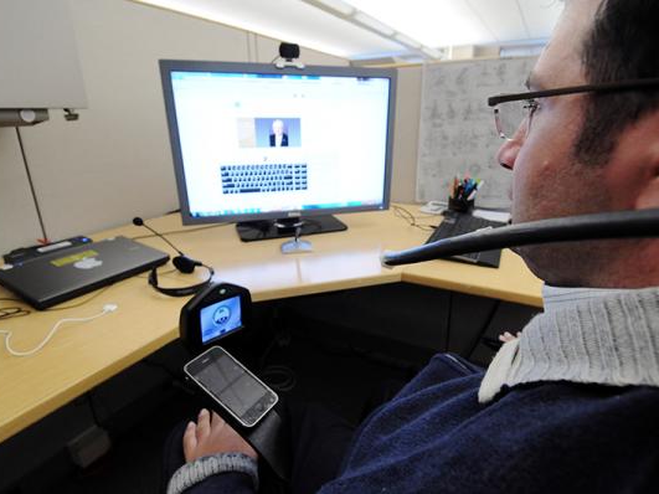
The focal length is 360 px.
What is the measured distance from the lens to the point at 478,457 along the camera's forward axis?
273 mm

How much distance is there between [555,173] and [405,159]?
1.01 meters

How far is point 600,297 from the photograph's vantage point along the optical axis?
0.28m

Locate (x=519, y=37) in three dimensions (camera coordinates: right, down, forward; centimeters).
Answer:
(302, -333, 563)

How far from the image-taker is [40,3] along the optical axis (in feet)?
2.18

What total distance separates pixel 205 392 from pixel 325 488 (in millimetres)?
230

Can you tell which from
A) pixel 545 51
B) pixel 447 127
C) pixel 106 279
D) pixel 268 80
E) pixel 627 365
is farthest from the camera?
pixel 447 127

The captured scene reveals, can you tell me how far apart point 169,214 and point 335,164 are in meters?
0.63

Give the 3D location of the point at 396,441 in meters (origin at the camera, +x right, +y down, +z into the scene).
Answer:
(0.07, 0.21, 0.39)

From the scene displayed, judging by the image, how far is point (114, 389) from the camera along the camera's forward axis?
1203mm

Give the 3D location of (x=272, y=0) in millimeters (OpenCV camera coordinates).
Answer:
(-586, -2531, 3685)

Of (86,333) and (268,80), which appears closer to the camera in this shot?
(86,333)

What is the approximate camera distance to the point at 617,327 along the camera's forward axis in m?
0.25

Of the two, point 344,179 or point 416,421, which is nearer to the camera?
point 416,421

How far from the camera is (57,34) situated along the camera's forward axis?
69cm

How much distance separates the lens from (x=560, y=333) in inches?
11.5

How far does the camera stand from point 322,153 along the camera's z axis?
0.99 meters

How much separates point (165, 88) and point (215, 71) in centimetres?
12

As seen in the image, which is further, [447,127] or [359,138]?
[447,127]

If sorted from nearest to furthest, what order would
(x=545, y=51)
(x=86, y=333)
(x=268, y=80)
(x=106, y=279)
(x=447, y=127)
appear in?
(x=545, y=51) < (x=86, y=333) < (x=106, y=279) < (x=268, y=80) < (x=447, y=127)

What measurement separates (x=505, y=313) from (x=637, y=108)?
121 cm

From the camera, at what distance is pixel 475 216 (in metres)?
1.11

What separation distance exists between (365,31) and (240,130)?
4881 millimetres
